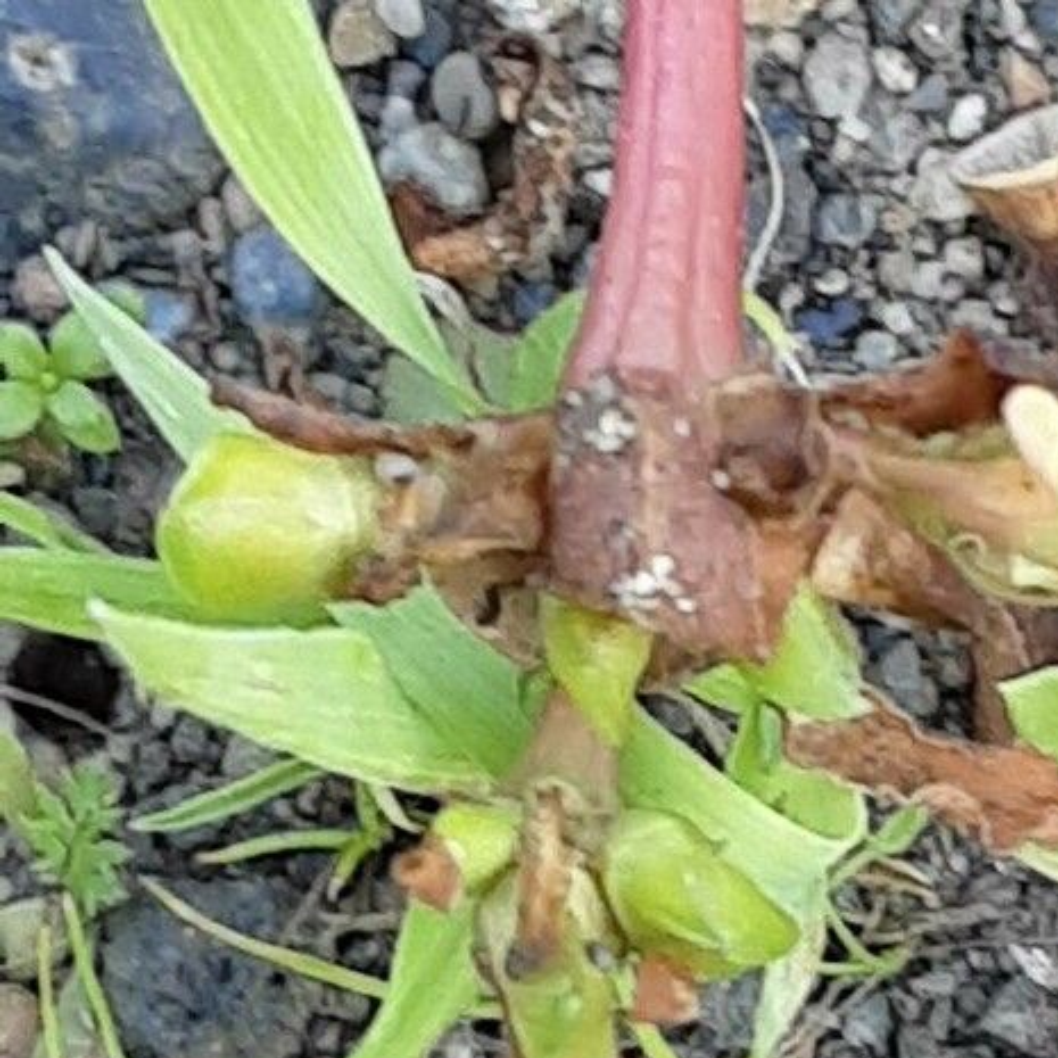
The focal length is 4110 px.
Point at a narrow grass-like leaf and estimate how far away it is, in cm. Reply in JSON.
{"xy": [292, 697], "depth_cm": 21.7}
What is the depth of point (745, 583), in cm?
21.6
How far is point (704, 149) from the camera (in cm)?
22.7
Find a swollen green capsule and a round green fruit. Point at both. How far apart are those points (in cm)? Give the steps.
Swollen green capsule: pixel (556, 1013), depth ≈ 21.2 cm
Round green fruit: pixel (267, 529), depth ≈ 20.7 cm
Difference in the image plane ≈ 2.9 cm
Depth difference = 21.2 - 20.7 = 0.5 cm
Straight-line distance = √(difference in the image plane² + depth difference²) = √(2.9² + 0.5²) = 2.9 cm
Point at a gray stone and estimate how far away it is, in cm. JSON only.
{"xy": [205, 999], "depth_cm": 26.3}
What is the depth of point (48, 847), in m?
0.262
